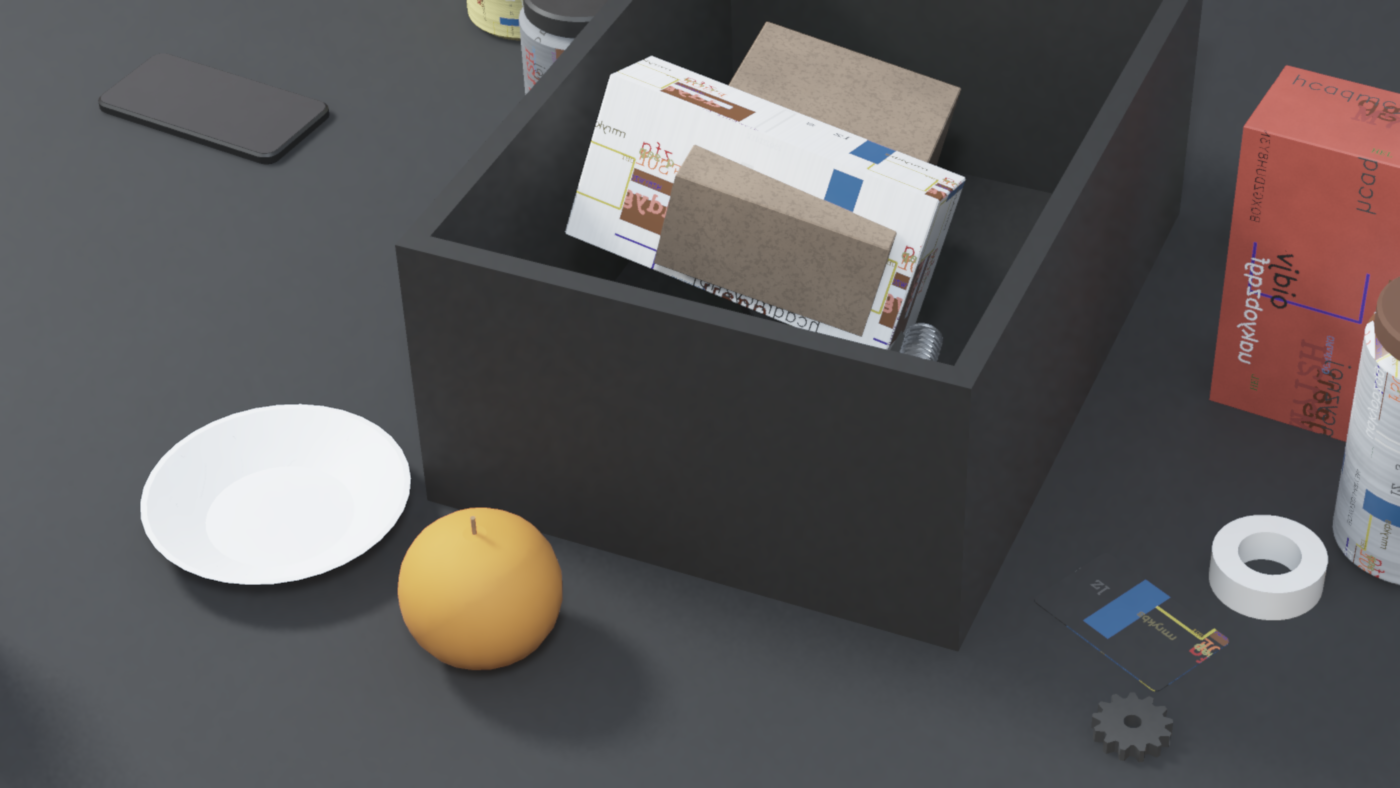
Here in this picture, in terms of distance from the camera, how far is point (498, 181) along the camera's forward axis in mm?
1363

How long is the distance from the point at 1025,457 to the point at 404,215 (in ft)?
1.502

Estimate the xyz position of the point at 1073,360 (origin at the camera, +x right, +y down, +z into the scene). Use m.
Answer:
(0.199, -0.018, 1.400)

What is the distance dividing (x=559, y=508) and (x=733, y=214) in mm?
179

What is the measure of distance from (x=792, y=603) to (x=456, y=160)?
451 mm

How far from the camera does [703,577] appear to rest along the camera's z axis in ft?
4.442

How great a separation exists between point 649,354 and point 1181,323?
381 mm

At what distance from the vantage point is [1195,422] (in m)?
1.439

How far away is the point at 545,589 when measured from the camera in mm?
1277

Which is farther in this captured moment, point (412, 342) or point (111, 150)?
point (111, 150)

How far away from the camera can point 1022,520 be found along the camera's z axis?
1377 mm

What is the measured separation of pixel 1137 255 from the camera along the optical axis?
1496mm

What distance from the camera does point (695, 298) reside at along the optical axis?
1532mm

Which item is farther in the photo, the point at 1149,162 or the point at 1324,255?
the point at 1149,162

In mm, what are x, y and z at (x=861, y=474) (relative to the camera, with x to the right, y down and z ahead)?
(78, 39, 1262)

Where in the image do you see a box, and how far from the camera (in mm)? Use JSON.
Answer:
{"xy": [784, 222], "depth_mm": 1324}

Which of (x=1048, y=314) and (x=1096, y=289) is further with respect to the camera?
(x=1096, y=289)

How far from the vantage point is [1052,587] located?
4.401 ft

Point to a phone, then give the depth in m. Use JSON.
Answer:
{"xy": [214, 108], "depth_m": 1.691}
